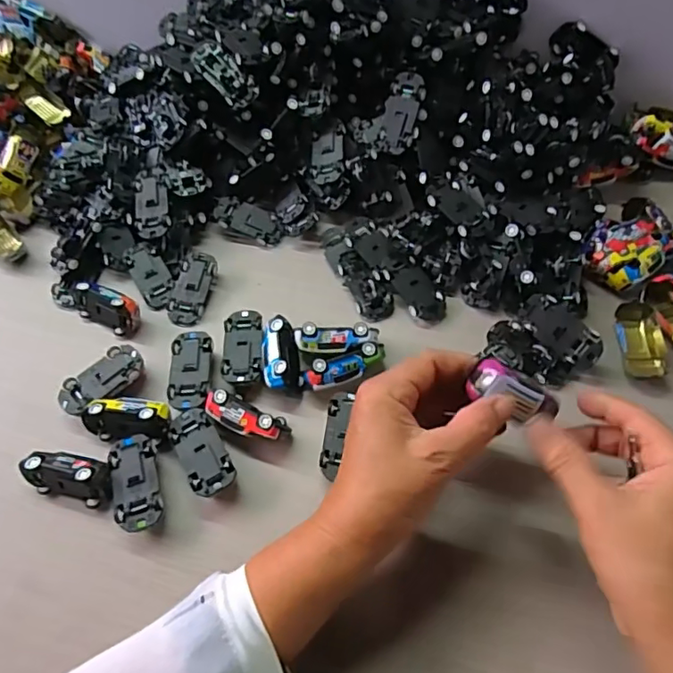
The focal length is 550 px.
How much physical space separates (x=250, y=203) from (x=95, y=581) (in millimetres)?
319

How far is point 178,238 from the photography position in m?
0.468

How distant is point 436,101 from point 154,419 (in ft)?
1.082

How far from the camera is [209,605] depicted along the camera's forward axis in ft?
0.890

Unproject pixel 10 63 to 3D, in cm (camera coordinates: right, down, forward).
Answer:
(-32.9, -27.5, 55.1)

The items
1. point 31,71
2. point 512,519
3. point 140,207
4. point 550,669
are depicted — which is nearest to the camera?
point 550,669

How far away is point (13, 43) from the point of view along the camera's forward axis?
21.66 inches

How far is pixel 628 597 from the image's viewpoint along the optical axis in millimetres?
249

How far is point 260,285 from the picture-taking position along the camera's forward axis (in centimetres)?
45.9

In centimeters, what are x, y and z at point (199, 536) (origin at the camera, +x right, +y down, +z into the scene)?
(-8.9, 13.0, 35.5)

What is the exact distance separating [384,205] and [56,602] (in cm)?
37.6

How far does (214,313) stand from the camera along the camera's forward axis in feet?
1.454

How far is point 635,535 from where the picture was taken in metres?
0.252

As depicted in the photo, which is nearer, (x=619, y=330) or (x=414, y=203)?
(x=619, y=330)

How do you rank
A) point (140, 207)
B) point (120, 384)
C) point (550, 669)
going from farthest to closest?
point (140, 207)
point (120, 384)
point (550, 669)

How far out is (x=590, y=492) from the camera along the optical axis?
0.269 m

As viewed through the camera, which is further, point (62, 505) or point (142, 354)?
point (142, 354)

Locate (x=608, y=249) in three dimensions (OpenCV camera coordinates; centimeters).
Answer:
(21.2, -6.8, 42.6)

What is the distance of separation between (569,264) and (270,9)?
0.327 metres

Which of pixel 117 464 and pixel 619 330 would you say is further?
pixel 619 330

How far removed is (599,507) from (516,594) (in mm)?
96

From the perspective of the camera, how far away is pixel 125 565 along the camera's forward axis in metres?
0.344

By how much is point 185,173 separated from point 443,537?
0.352m
